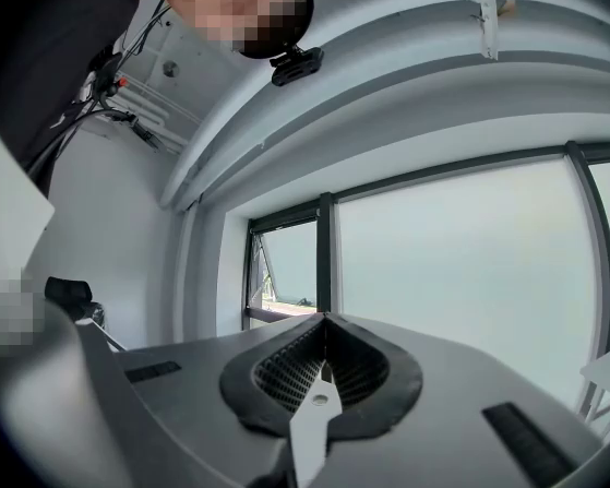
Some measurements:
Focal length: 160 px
From the viewpoint of this photo, the spot at [373, 107] is 59cm away.
The scene depth at the spot at [262, 248] is 160cm.
The spot at [292, 167] and the spot at [206, 191] sit about 121cm from each other.
The spot at [289, 131] sits 81cm from the camera.
